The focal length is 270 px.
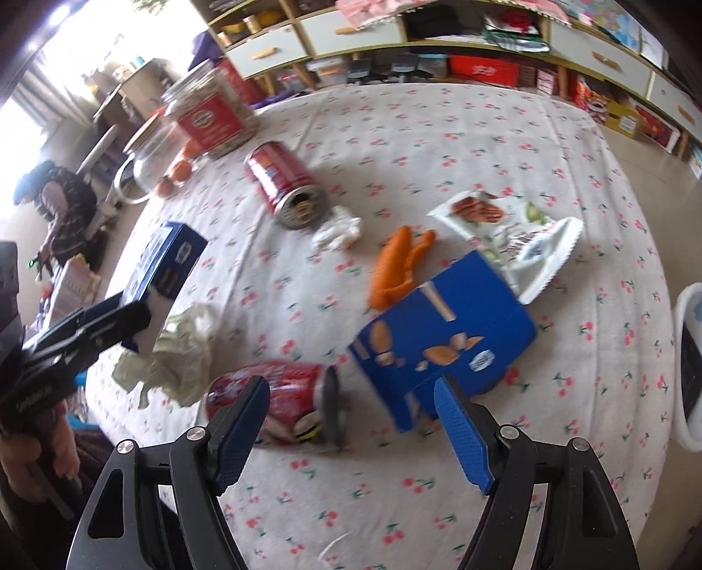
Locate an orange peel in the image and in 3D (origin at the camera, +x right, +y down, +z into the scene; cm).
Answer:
[397,263], at (2.9, -2.9, 17.3)

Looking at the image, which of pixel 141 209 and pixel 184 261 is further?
pixel 141 209

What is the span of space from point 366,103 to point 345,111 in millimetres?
29

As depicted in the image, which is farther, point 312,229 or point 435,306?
point 312,229

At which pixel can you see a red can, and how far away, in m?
(281,397), 0.133 m

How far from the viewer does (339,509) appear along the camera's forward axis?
14.4cm

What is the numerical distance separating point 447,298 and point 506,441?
99 millimetres

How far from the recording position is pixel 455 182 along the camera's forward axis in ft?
0.659

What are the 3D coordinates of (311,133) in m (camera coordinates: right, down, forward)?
(-0.050, -0.212, 0.275)

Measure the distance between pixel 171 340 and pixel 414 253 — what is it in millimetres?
190

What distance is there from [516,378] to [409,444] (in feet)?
0.258

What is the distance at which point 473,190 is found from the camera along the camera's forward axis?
0.635ft

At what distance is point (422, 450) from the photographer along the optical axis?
5.73 inches

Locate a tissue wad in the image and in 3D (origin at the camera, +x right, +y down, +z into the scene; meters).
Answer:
(338, 228), at (-0.011, -0.060, 0.195)

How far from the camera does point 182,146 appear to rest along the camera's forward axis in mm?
335

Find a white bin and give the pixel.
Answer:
[689, 373]

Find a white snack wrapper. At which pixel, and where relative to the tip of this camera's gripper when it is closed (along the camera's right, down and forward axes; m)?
(511, 233), offset (0.115, -0.092, 0.038)

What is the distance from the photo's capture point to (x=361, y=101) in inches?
11.02

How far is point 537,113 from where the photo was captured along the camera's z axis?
0.199 metres

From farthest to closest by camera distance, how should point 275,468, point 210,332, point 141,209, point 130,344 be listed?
point 141,209 → point 210,332 → point 275,468 → point 130,344

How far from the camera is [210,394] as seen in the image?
0.148 m

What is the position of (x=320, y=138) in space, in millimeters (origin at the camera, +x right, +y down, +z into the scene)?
(-37, -199, 269)
